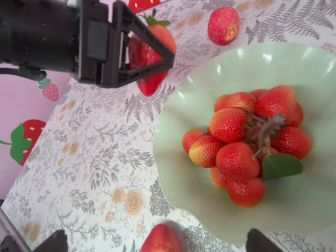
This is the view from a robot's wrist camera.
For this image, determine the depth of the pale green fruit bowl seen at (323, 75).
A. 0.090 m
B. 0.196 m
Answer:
B. 0.196 m
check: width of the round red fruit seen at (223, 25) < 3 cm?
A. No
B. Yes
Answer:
A. No
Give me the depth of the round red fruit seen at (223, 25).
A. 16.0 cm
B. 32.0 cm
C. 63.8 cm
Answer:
B. 32.0 cm
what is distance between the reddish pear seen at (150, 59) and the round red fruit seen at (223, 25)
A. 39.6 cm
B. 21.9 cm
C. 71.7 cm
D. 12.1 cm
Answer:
B. 21.9 cm
